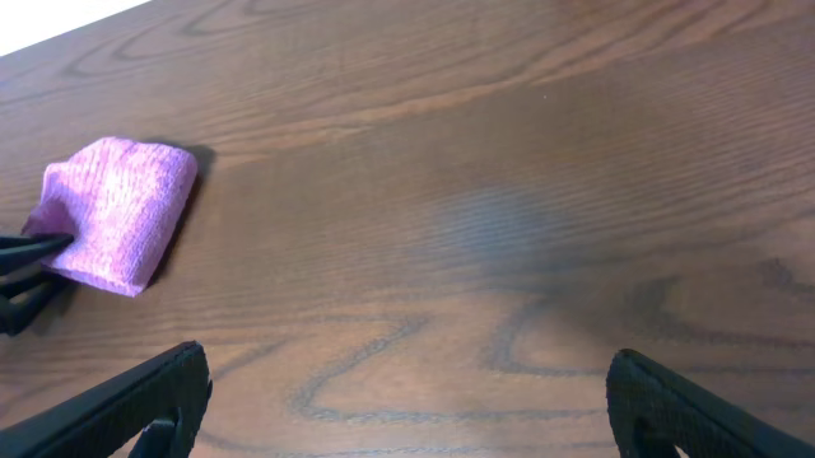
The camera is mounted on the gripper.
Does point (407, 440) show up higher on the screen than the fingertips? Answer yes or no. No.
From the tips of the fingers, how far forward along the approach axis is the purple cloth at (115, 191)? 11 inches.
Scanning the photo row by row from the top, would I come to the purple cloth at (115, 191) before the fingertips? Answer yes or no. Yes.
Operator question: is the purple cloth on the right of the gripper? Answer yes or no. No.
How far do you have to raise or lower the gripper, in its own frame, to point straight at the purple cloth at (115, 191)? Down by 2 inches.
